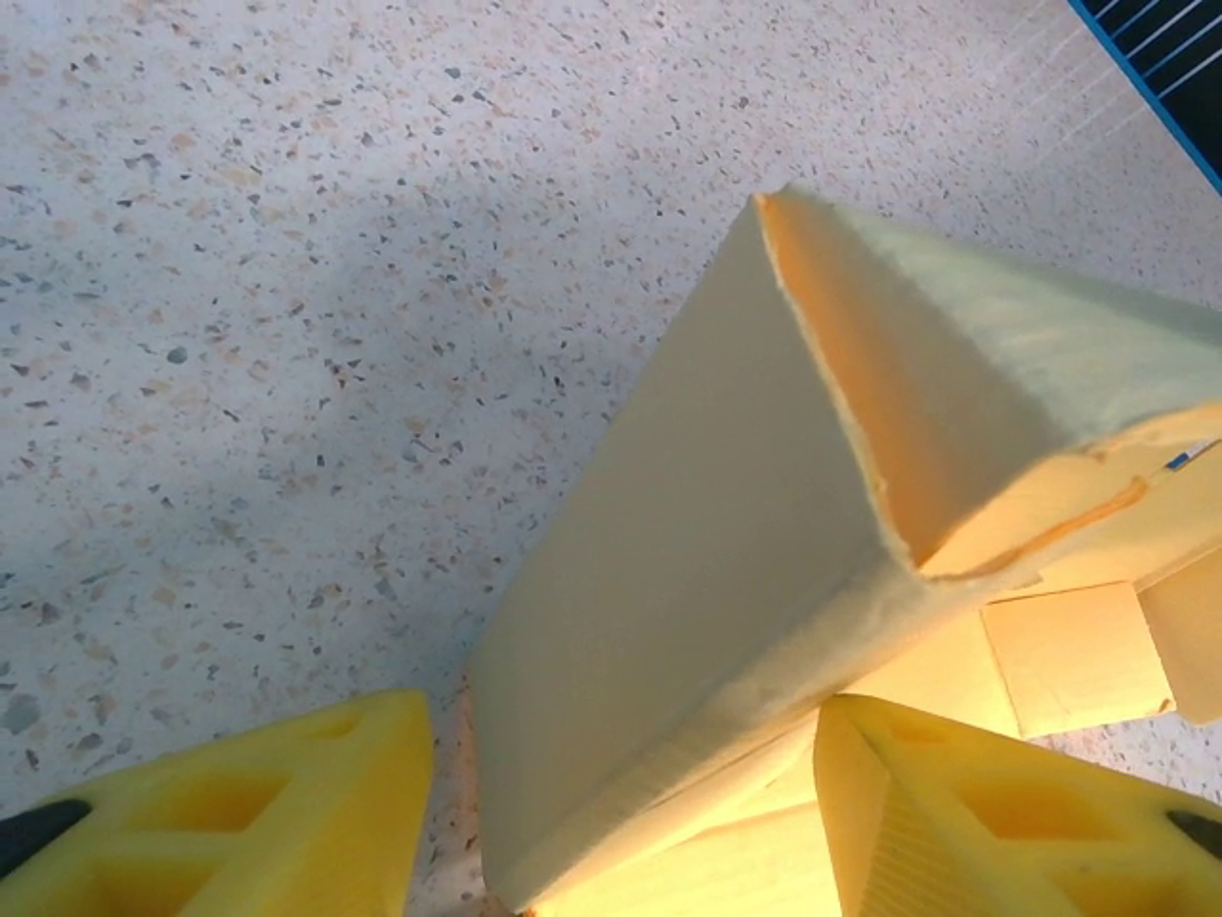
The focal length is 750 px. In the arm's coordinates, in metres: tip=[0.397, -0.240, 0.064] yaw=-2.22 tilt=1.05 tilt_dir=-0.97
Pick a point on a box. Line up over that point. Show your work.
Box: at (707, 575)
Going straight down, the gripper lands at: (621, 730)
Gap right in the image ~ -0.004 m
Gap up in the image ~ 0.012 m
Image right, in the arm's axes = (cos(yaw), sin(yaw)) = (cos(-2.22), sin(-2.22)) = (-0.605, -0.797)
Image up, in the arm's axes = (-sin(yaw), cos(yaw)) = (0.797, -0.605)
Move = gap right * image right + gap up * image up = -0.004 * (-0.605, -0.797) + 0.012 * (0.797, -0.605) = (0.012, -0.004) m
Target = tip + move = (0.397, -0.240) + (0.012, -0.004) = (0.409, -0.244) m
Distance to move = sqrt(0.012**2 + (-0.004)**2) = 0.013 m
Already lined up (within 0.02 m)? 0.013 < 0.02, so yes
